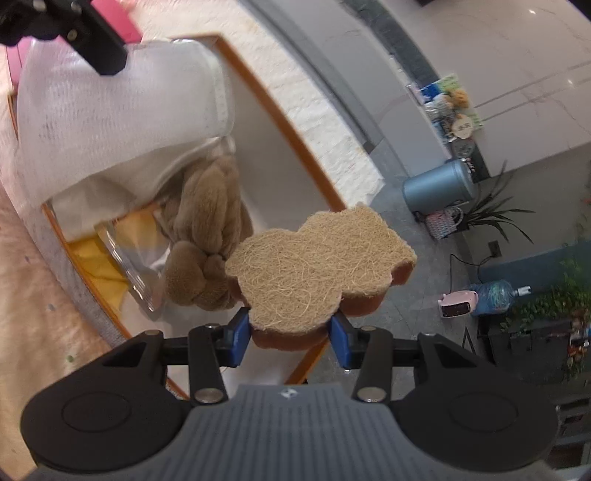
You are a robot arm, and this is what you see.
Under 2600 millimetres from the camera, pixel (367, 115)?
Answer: Yes
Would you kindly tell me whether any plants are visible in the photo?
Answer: Yes, there are green plants in the background.
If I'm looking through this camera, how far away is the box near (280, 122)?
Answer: 226 millimetres
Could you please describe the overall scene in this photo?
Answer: A black gripper with blue tips is in the foreground, with a tan, lobed object that has a fibrous top between its tips. Behind it is an open, pale container with brown edges holding a brown plush item, a clear plastic item and something yellow. Further back are a grey tiled floor, a blue-grey bin, a large water bottle and some green plants.
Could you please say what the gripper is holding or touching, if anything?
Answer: It is holding a tan, lobed object with a fibrous top and a reddish-brown underside.
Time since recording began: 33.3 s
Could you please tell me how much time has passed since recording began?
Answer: 33.3 s
